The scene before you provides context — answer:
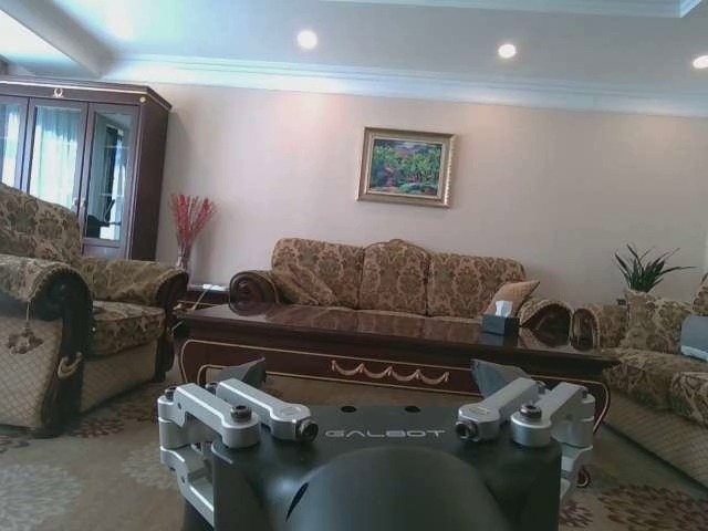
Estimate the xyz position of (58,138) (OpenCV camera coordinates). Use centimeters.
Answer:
(-240.4, -107.0, 355.0)

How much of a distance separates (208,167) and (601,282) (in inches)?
138.53

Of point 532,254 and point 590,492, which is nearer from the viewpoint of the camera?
point 590,492

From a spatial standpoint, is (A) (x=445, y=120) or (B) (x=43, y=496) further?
(A) (x=445, y=120)

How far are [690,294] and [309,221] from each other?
319.1 cm

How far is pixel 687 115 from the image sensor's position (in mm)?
3600

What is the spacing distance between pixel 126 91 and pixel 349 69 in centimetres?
183.5

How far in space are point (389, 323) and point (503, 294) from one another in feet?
4.593

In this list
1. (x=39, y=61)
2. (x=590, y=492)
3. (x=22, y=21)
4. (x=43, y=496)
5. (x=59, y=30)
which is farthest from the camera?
(x=39, y=61)

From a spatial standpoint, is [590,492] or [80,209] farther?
[80,209]

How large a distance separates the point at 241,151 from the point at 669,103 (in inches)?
144.75

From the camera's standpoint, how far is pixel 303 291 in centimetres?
298.4

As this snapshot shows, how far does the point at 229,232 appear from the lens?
3828 millimetres

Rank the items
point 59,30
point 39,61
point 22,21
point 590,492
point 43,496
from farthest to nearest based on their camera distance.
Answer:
point 39,61 → point 59,30 → point 22,21 → point 590,492 → point 43,496

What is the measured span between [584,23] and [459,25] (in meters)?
0.819

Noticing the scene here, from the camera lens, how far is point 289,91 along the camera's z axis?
149.89 inches

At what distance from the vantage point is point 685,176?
3574 millimetres

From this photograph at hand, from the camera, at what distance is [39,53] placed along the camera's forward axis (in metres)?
3.600

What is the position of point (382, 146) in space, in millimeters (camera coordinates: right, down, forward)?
(290, -1049, 3738)

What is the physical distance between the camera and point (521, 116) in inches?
144.70

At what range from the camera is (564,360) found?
1.592m

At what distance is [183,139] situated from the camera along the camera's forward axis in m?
3.864

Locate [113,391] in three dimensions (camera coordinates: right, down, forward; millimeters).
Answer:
(-1076, 564, 1966)
